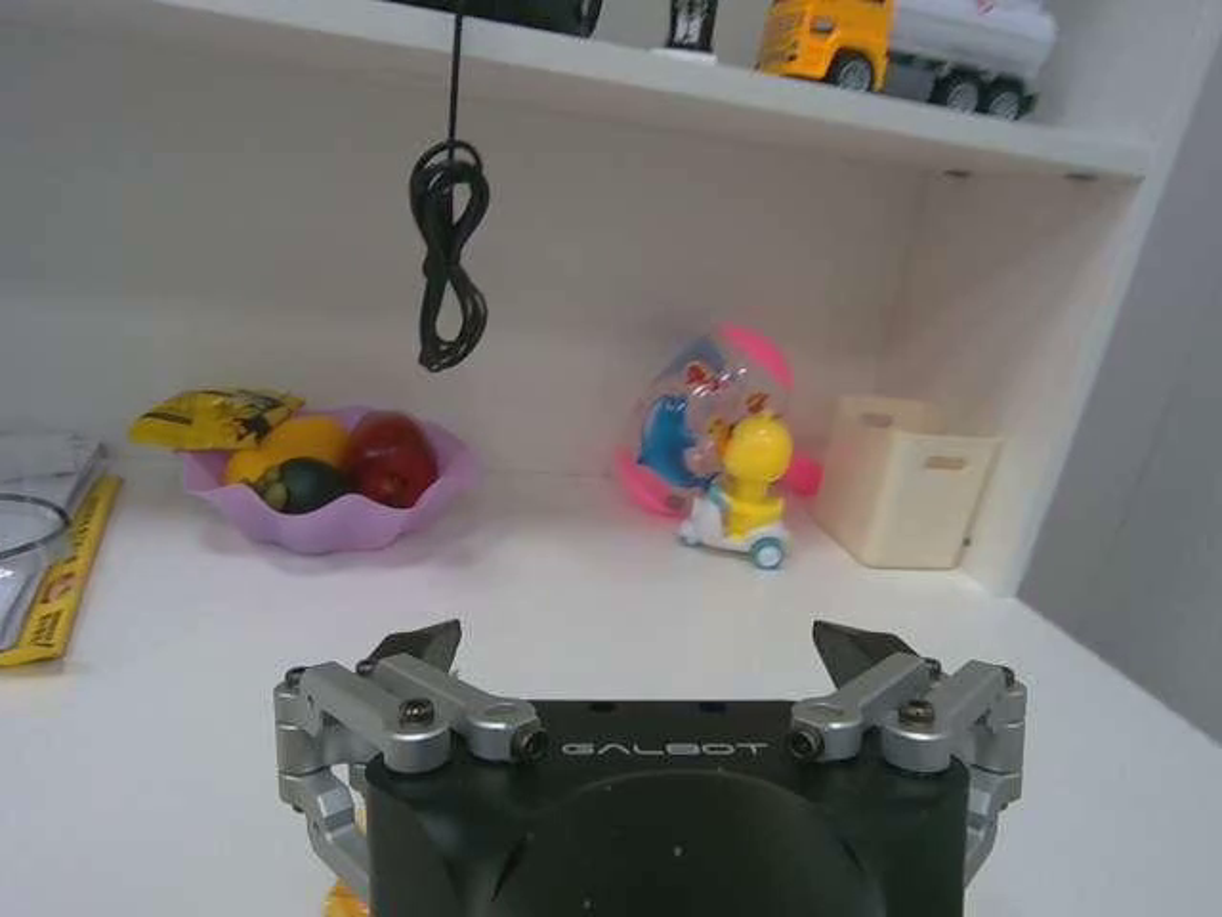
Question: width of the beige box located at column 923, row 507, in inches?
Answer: 5.3 in or so.

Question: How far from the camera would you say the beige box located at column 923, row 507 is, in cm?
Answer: Close to 59.0 cm.

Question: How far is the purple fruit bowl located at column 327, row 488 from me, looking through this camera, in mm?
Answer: That's 514 mm.

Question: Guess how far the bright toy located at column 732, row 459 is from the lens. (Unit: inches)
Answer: Close to 22.7 in.

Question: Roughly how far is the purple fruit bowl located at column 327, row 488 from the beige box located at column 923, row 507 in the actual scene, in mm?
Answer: Looks like 451 mm.

